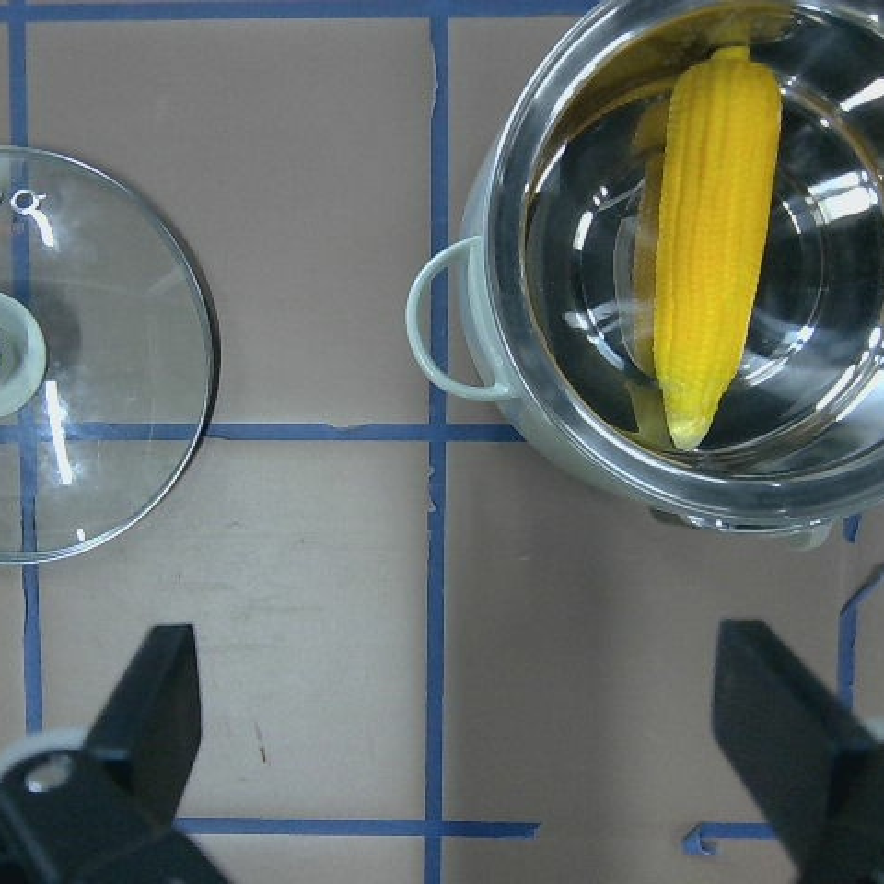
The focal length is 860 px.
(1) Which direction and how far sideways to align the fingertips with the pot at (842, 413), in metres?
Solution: Lining my fingers up with the pot takes a sideways move of 0.197 meters to the right.
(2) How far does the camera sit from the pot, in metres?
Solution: The estimated depth of the pot from the camera is 0.410 meters.
